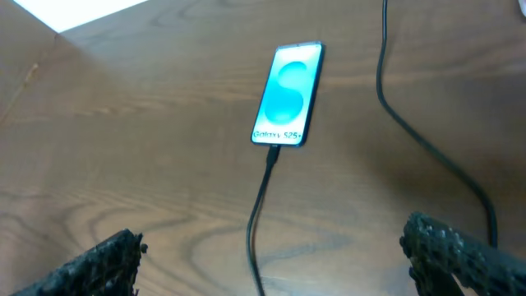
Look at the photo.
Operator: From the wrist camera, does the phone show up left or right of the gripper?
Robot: Right, that's it.
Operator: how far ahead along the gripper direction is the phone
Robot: 10.7 in.
